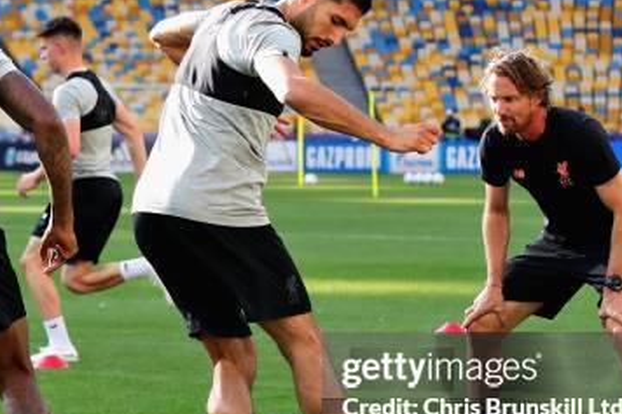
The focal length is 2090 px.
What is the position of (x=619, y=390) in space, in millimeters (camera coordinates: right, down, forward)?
(1716, 1022, 11704)

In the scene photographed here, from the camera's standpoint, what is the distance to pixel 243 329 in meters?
7.88

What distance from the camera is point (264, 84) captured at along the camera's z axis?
24.6ft

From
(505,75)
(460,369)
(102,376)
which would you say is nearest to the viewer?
(505,75)

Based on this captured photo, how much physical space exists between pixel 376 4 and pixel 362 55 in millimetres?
2446

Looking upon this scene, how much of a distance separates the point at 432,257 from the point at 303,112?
16197 millimetres

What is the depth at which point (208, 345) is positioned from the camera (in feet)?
26.0

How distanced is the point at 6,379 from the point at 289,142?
4364 centimetres

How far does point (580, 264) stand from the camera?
30.4 feet

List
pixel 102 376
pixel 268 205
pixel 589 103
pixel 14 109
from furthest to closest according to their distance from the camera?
pixel 589 103
pixel 268 205
pixel 102 376
pixel 14 109

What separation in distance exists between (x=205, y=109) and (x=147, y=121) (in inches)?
1959

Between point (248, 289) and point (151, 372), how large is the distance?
18.7ft

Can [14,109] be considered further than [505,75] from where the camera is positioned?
No

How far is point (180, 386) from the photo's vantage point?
40.8 ft

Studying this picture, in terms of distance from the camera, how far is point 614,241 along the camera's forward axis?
29.2ft

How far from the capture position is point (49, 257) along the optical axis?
7.57 m

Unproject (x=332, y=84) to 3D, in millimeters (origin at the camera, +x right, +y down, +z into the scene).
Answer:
(604, -3397, 58347)

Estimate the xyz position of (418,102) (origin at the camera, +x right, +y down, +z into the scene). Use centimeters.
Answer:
(301, -294, 5893)

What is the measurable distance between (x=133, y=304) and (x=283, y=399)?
6.40 m

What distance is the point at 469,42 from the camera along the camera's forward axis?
6064 cm

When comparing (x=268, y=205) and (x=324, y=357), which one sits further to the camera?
(x=268, y=205)

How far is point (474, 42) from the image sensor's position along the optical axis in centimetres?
6059

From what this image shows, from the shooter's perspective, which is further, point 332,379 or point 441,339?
point 441,339
